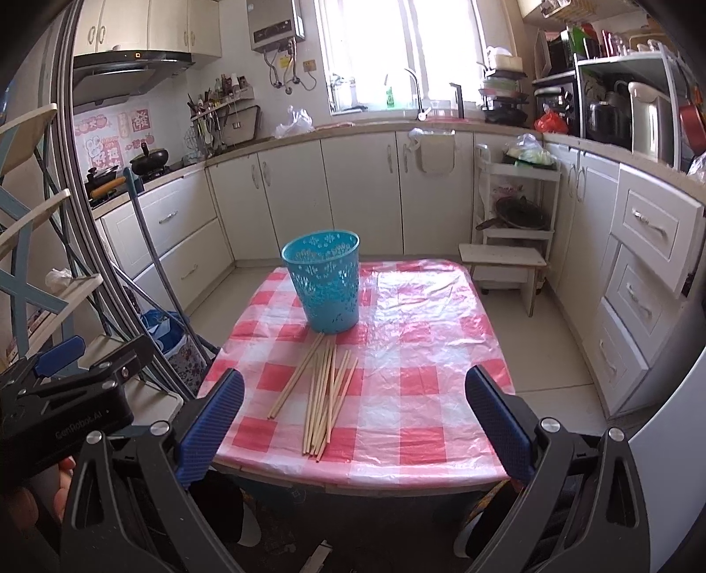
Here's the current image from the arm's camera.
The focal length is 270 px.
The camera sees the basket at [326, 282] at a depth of 42.9 cm.
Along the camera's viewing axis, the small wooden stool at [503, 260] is 97.1 cm out.
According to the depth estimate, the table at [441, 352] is 42.6 cm from the camera.
